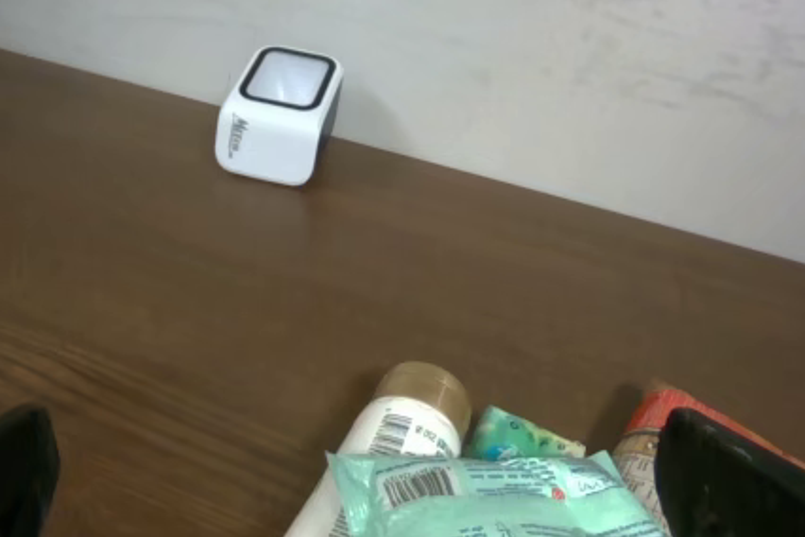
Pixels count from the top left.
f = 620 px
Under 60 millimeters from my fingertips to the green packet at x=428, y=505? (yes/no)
no
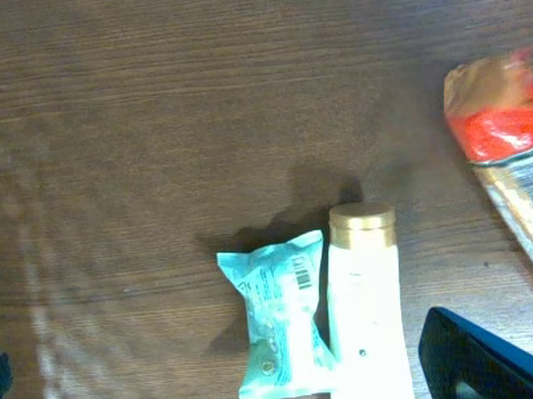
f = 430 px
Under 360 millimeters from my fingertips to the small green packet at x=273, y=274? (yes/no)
yes
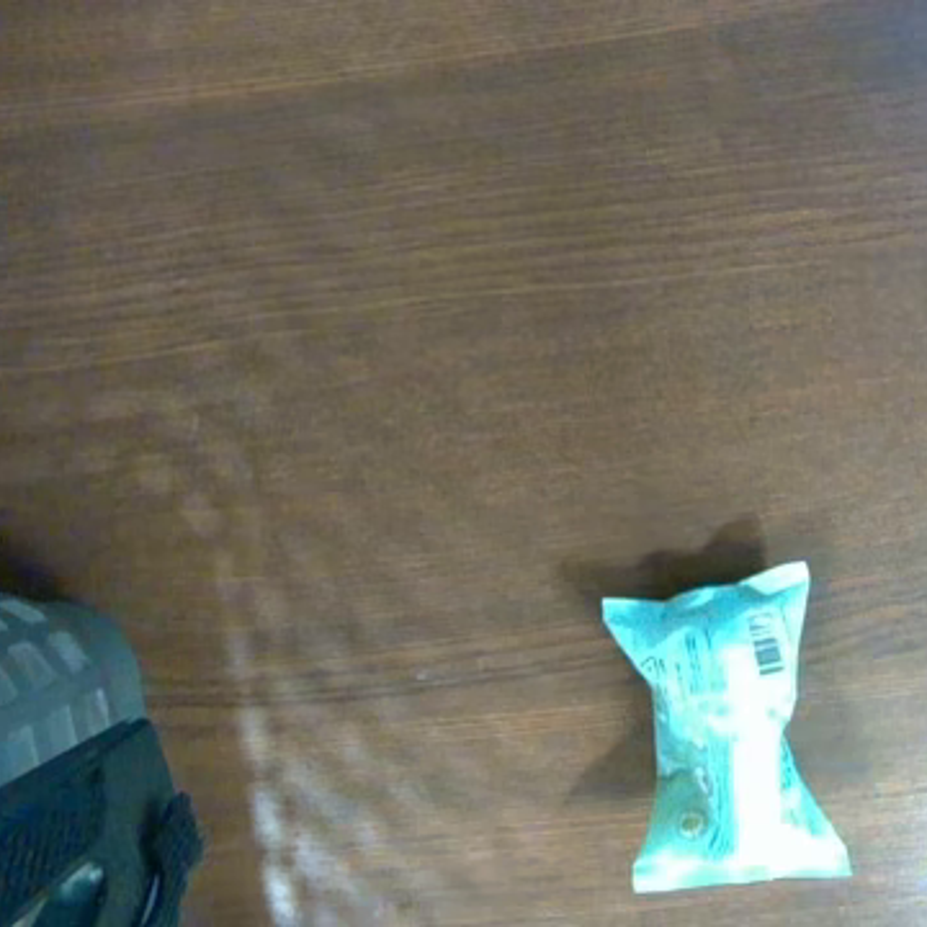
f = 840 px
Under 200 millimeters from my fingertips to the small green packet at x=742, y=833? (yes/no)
no
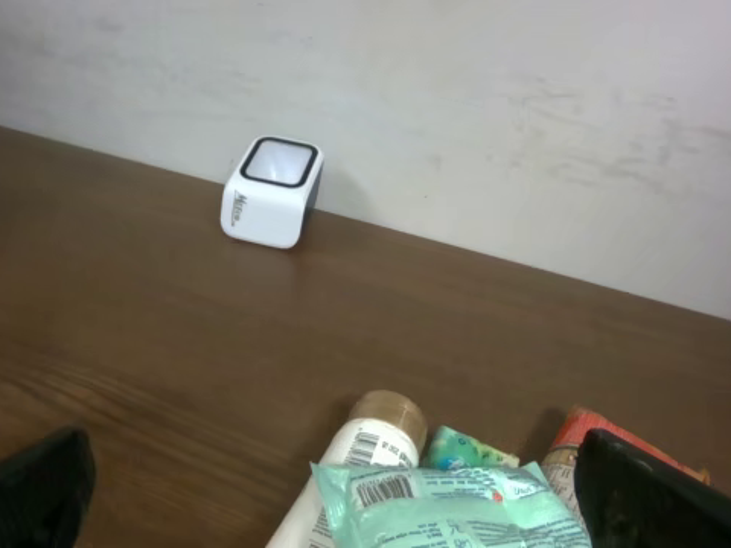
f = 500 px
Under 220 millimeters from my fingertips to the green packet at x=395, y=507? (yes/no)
yes
